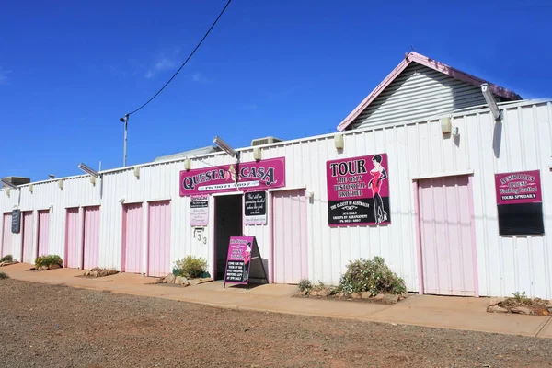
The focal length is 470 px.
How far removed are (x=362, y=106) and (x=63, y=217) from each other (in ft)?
42.5

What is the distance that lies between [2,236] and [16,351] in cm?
1991

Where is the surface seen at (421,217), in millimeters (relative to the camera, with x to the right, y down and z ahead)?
(3227, 743, 10359)

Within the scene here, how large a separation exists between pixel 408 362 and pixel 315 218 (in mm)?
6691

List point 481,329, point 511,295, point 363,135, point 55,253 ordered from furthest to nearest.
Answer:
point 55,253 > point 363,135 > point 511,295 > point 481,329

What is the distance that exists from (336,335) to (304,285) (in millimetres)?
4330

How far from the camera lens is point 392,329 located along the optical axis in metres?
7.12

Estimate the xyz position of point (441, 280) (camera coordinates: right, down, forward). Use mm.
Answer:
(3536, 2058, 10023)

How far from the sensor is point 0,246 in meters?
23.2

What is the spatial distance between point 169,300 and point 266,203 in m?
3.68

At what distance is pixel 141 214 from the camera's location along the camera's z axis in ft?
53.1

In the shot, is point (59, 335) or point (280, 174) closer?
point (59, 335)

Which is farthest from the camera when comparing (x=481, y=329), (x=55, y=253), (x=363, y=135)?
(x=55, y=253)

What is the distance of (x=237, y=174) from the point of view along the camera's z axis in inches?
530

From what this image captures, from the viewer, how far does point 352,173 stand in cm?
1130

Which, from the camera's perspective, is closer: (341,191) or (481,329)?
(481,329)

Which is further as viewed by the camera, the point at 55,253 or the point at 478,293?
the point at 55,253

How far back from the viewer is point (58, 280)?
15.3 metres

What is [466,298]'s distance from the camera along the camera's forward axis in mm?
9531

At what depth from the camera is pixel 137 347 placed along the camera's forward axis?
6352 millimetres

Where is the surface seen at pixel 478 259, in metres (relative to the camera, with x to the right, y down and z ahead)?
(4.11, 1.54, 9.49)

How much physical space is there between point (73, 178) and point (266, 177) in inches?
400

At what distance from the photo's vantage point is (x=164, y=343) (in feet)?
21.4
